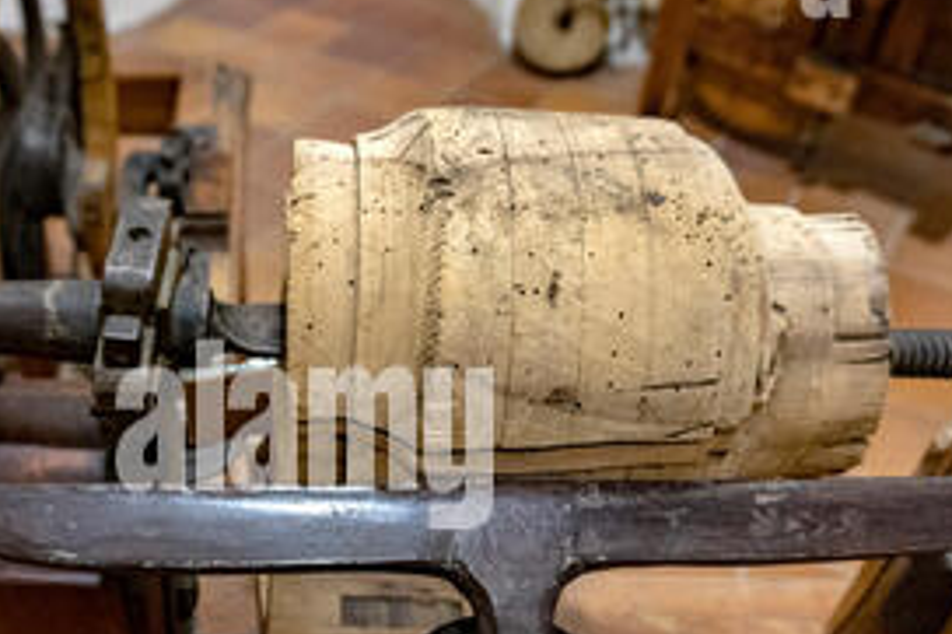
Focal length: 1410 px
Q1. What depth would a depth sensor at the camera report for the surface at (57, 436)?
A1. approximately 67.8 centimeters

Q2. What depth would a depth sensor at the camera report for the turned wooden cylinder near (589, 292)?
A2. approximately 54.4 centimeters

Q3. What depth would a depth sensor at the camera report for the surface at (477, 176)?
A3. approximately 55.4 centimeters

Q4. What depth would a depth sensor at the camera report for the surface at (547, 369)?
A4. approximately 55.0 centimeters

